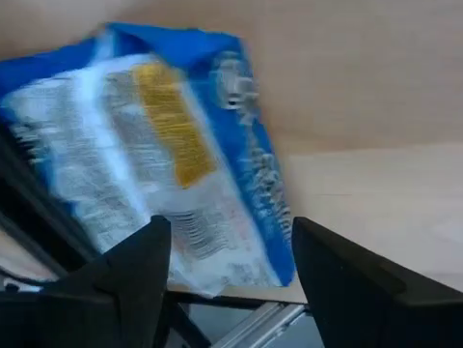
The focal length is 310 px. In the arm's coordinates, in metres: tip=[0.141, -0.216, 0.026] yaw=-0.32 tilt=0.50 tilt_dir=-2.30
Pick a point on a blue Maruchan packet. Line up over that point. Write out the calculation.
Blue Maruchan packet: pixel (126, 106)
Where the gripper would land: (239, 212)
Offset right in the image ~ -0.036 m
Offset up in the image ~ 0.041 m
Image right, in the arm's axes = (cos(yaw), sin(yaw)) = (cos(-0.32), sin(-0.32)) = (0.949, -0.315)
Image up, in the arm's axes = (-sin(yaw), cos(yaw)) = (0.315, 0.949)
Move = offset right * image right + offset up * image up = -0.036 * (0.949, -0.315) + 0.041 * (0.315, 0.949) = (-0.021, 0.050) m
Target = tip + move = (0.141, -0.216) + (-0.021, 0.050) = (0.120, -0.166) m
Length of the move = sqrt((-0.021)**2 + 0.050**2) = 0.054 m
Lined up to begin with (within 0.02 m)? 0.054 >= 0.02, so no
